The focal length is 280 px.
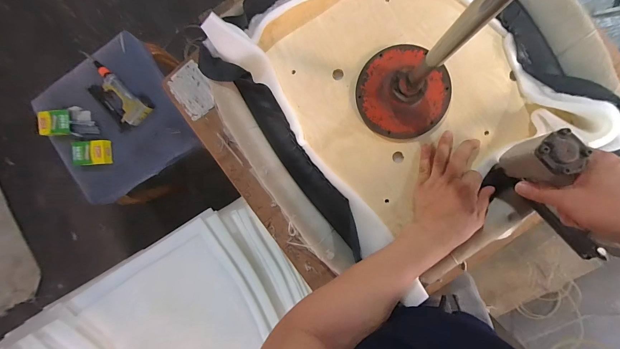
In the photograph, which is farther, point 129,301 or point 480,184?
point 129,301

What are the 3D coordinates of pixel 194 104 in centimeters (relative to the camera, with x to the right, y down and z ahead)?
(-22.5, -13.7, 55.3)

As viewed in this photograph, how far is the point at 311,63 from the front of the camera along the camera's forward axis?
0.477 m

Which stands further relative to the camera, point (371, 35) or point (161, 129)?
point (161, 129)

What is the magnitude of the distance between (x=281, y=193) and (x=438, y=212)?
24.2 cm

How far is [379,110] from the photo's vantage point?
453 mm

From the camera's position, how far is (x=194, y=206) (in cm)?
165.7

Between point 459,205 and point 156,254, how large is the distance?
3.059ft

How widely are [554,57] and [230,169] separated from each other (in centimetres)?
56.6

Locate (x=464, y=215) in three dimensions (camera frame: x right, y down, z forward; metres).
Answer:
(0.218, 0.059, 0.401)

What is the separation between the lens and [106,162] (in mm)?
898

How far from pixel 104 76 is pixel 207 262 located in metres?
0.689

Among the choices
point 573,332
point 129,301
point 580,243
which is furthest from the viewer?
point 573,332

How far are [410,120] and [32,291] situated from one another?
271.0 cm

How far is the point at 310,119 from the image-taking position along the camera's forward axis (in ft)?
1.563

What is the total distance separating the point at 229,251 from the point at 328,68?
768mm

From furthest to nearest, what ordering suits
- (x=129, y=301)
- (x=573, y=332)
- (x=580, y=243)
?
(x=573, y=332), (x=129, y=301), (x=580, y=243)

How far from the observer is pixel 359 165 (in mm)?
465

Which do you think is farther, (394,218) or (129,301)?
(129,301)

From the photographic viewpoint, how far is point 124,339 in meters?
0.909

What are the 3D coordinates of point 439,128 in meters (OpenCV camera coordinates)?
(0.210, -0.074, 0.458)

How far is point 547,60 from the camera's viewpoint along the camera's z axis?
1.429ft

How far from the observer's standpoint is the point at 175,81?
0.555m
